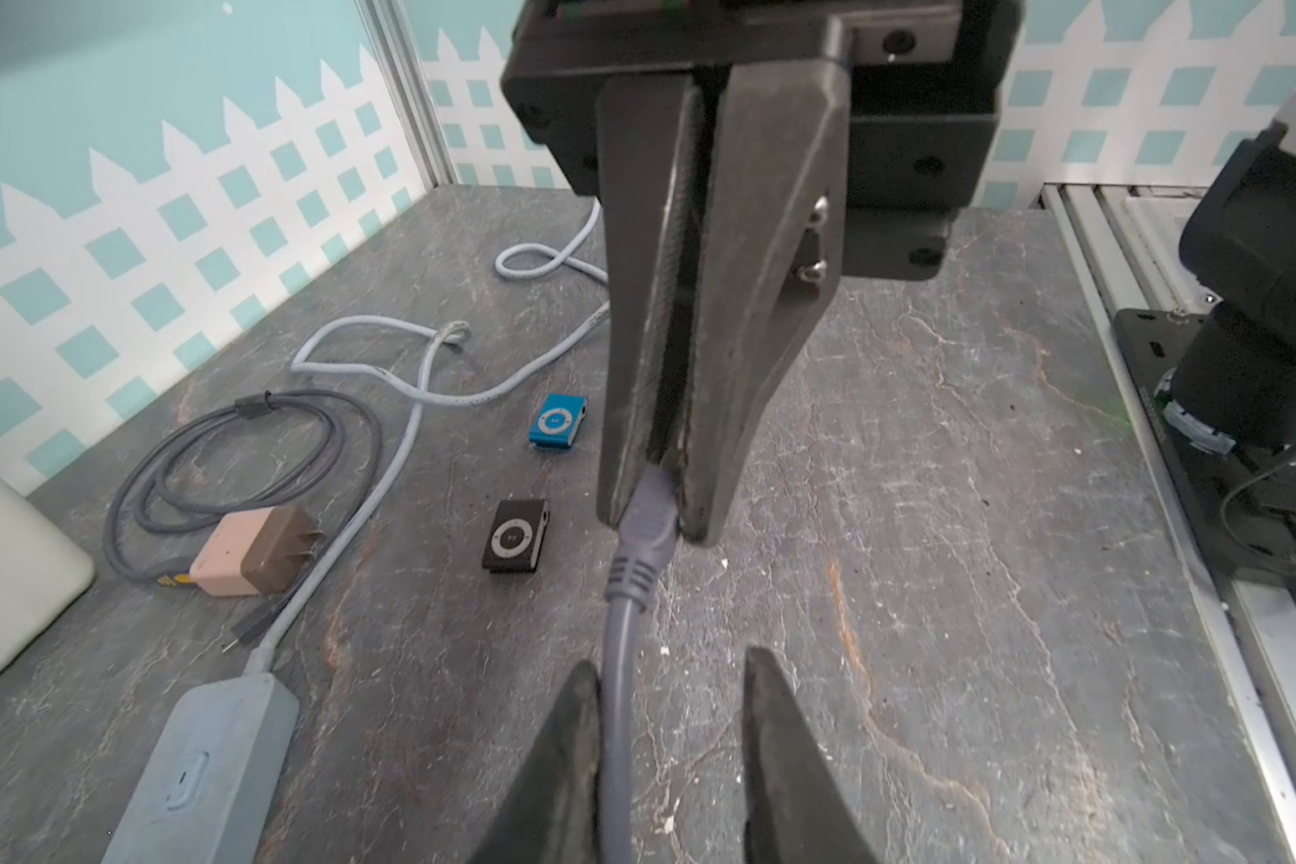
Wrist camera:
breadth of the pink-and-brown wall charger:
5.4 cm
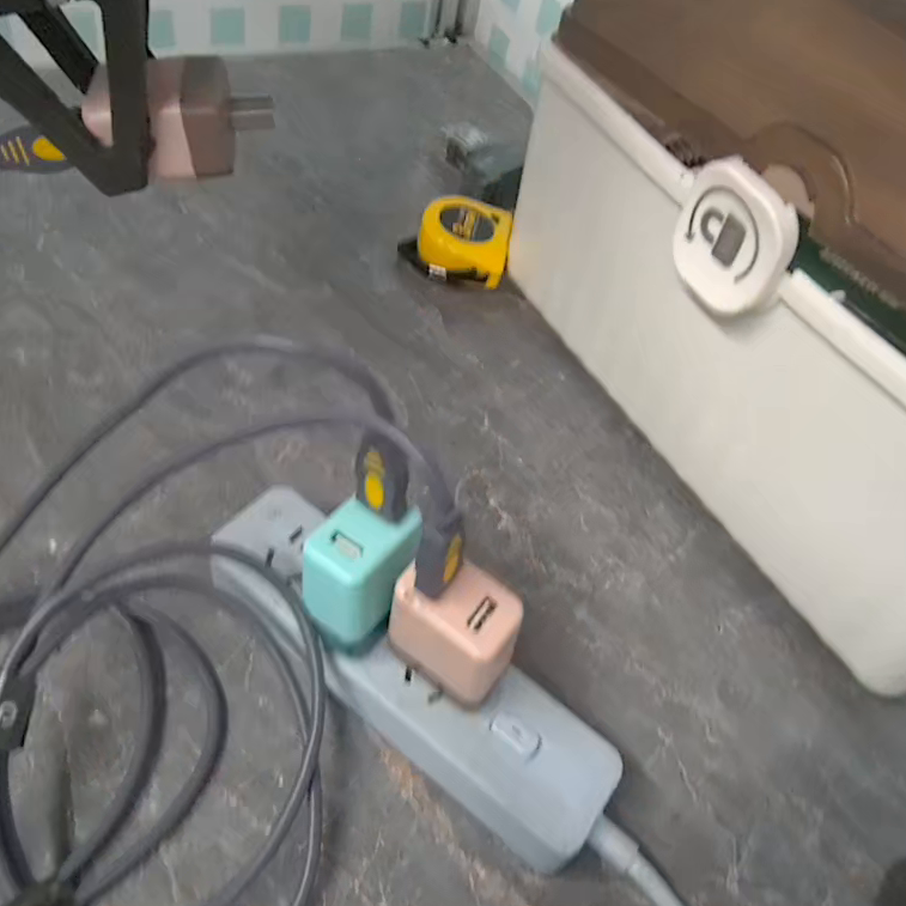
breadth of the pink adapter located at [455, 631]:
4.5 cm
